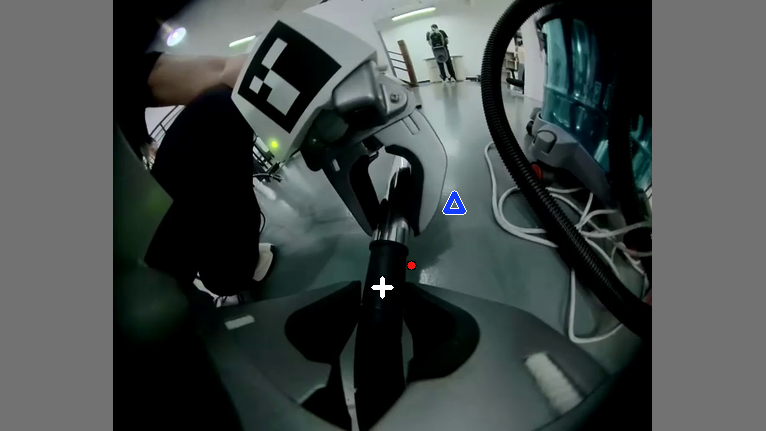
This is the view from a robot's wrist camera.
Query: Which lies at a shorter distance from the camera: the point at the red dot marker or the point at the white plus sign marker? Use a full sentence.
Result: Between the point at the red dot marker and the point at the white plus sign marker, the one that comes first in depth is the point at the white plus sign marker.
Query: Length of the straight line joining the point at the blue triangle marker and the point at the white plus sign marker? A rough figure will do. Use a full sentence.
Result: From the point at the blue triangle marker to the point at the white plus sign marker it is 18 centimetres.
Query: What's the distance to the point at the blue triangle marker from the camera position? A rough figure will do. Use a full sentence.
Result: The distance from the camera to the point at the blue triangle marker is 19 centimetres.
